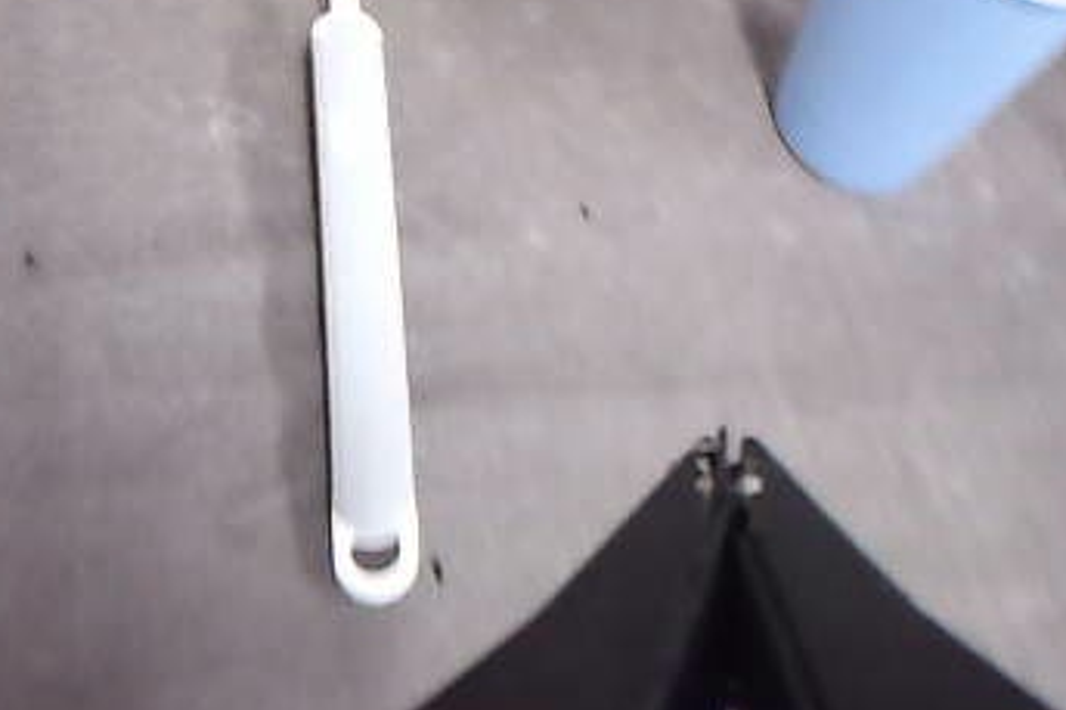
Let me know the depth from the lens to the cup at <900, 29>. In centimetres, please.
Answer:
40.0 centimetres
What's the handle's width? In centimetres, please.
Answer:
1.8 centimetres
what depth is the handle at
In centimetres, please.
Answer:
32.5 centimetres
